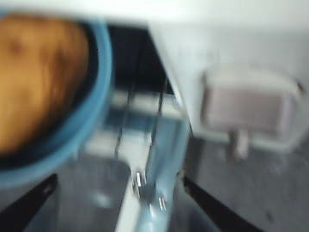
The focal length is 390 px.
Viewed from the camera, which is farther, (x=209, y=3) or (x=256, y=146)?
(x=256, y=146)

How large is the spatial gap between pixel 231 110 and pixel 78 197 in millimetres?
200

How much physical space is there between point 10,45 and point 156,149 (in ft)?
0.42

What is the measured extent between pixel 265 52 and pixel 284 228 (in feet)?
0.65

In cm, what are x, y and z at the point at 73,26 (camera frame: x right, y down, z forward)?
(-4.4, -4.8, 20.5)

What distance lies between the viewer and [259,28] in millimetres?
109

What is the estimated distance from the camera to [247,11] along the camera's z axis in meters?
0.11

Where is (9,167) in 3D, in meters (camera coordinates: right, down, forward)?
(-0.075, 0.027, 0.197)

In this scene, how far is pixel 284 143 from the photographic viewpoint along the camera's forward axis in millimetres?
269

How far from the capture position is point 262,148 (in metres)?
0.30

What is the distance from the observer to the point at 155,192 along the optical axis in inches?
10.55

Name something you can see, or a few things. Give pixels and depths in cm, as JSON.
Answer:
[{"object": "bowl", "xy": [20, 175], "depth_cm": 18.9}]

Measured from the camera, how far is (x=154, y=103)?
28.1 cm

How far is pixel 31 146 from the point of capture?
0.21m

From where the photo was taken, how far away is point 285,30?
108 mm

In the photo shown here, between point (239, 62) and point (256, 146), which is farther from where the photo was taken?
point (256, 146)

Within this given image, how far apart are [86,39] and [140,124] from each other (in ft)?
0.30

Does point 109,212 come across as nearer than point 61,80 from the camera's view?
No
